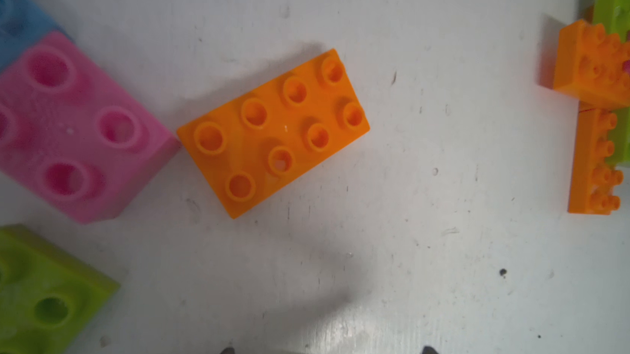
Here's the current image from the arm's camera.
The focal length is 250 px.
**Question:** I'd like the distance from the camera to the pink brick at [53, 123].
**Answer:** around 62mm

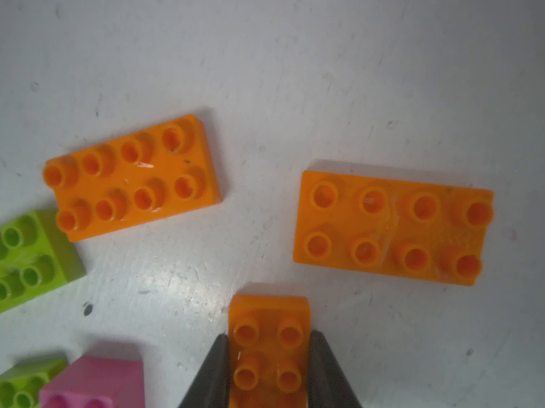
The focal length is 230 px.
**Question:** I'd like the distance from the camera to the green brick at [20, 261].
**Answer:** around 92mm

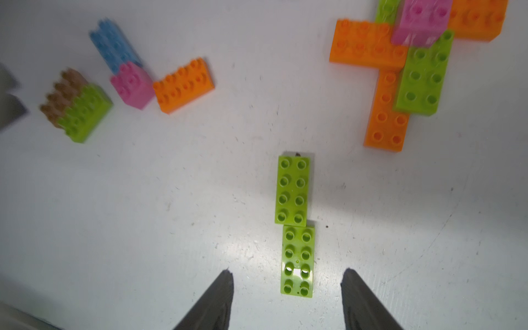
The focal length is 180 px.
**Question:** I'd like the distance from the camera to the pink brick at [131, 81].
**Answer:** around 198mm

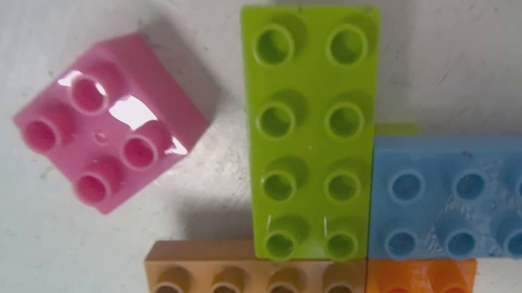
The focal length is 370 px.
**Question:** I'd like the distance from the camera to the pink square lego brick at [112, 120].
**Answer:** around 90mm

